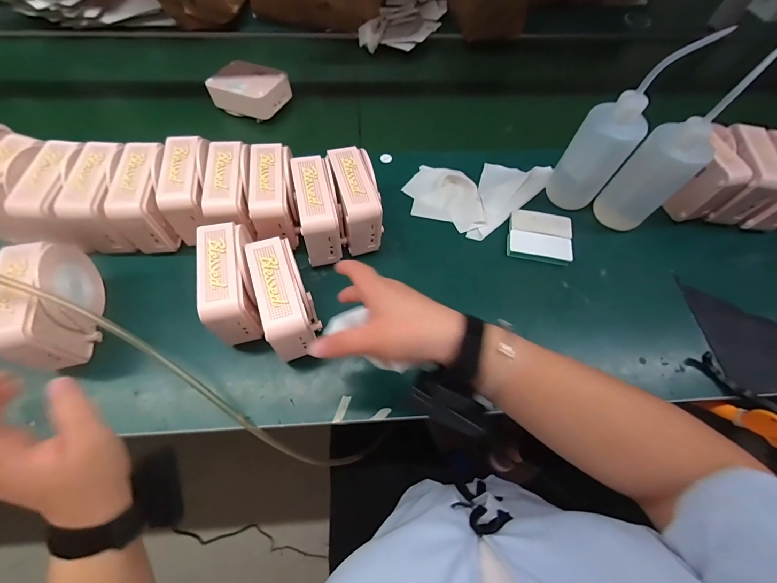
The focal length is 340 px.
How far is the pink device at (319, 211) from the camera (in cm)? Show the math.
Endpoints: (308, 156), (325, 265)
Actual size ~ 15.1 cm
Apparent size = sqrt((325 - 308)**2 + (265 - 156)**2) = 110 px
Distance from the camera = focal length * actual size / apparent size = 340 * 15.1 / 110 = 46.7 cm
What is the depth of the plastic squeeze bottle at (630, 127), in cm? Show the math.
Endpoints: (718, 31), (568, 210)
Actual size ~ 32.6 cm
Apparent size = sqrt((718 - 568)**2 + (210 - 31)**2) = 234 px
Distance from the camera = focal length * actual size / apparent size = 340 * 32.6 / 234 = 47.4 cm
